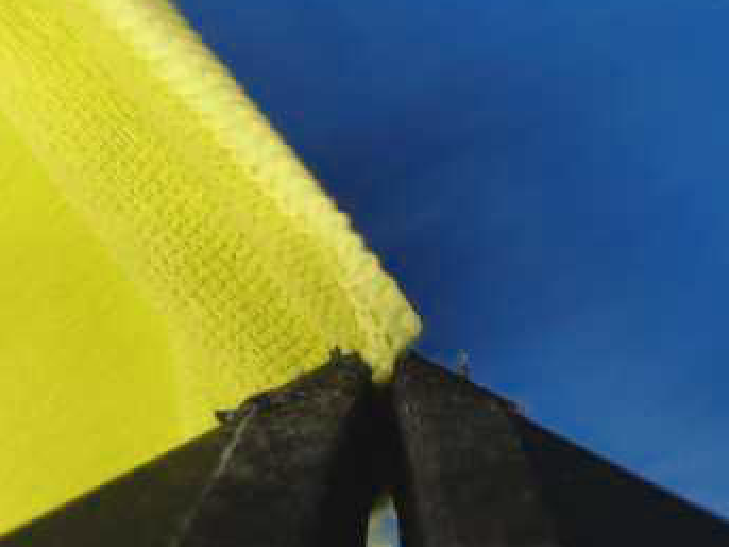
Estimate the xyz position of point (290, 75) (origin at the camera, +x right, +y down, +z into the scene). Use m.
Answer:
(-0.016, -0.043, 0.301)

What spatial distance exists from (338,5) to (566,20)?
0.165 feet

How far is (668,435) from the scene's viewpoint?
11.17 inches

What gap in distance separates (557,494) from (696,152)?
217mm

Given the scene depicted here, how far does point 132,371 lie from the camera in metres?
0.27

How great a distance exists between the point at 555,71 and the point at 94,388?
0.12 meters

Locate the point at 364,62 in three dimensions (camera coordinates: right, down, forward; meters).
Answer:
(0.000, -0.046, 0.303)

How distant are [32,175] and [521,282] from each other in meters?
0.10

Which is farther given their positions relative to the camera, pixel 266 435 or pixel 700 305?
pixel 700 305

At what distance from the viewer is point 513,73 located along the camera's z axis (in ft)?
1.00

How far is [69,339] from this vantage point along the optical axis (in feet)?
0.88

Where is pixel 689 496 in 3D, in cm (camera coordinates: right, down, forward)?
(6.7, 4.6, 28.0)

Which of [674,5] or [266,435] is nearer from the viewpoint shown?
[266,435]

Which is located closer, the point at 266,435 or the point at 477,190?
the point at 266,435

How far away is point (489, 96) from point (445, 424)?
0.19 m

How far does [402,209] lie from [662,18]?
0.07 metres

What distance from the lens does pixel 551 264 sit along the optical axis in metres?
0.29

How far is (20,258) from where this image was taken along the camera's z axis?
10.67 inches

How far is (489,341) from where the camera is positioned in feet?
0.94

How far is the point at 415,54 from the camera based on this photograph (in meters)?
0.30

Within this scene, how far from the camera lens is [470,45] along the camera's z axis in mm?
305
